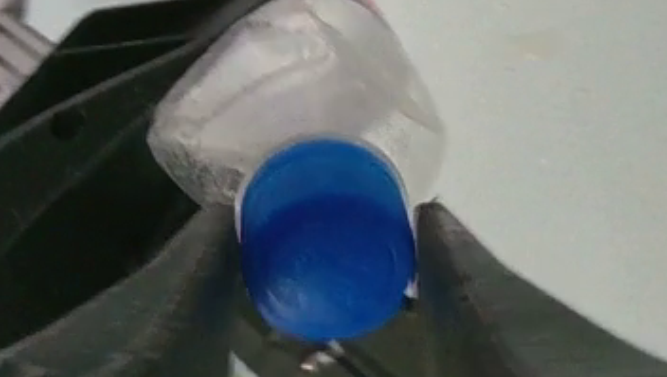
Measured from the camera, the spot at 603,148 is 14.1 in away.
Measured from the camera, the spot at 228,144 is 7.1 in away.
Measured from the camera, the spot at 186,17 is 9.5 in away.
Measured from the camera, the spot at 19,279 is 8.3 in away.
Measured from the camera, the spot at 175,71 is 8.4 in away.
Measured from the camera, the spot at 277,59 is 7.2 in away.
